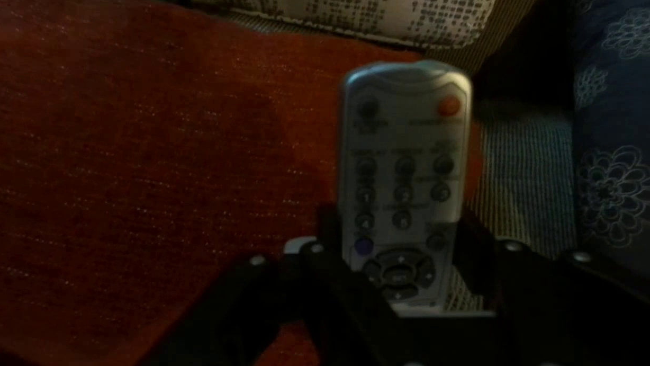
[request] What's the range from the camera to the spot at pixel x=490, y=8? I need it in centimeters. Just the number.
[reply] 42.5
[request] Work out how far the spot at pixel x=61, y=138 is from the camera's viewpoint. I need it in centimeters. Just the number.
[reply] 27.9
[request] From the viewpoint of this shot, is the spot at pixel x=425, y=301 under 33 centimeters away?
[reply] Yes
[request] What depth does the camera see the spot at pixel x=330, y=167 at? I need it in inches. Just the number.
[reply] 11.6
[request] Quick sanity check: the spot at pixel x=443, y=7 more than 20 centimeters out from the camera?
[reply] Yes
